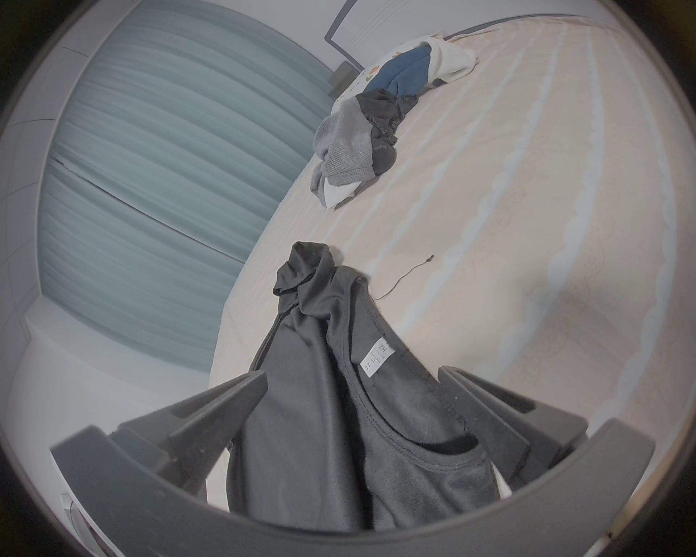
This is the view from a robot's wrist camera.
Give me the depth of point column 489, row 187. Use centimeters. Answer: Looks like 13.4 cm.
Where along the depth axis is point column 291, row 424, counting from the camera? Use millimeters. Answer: Roughly 197 mm.
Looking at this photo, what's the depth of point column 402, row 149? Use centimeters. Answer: 27.1 cm, roughly.
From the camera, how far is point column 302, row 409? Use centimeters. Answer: 19.3 cm from the camera.
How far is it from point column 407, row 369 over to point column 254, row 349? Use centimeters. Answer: roughly 37.9 cm
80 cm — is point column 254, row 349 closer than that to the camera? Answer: Yep.
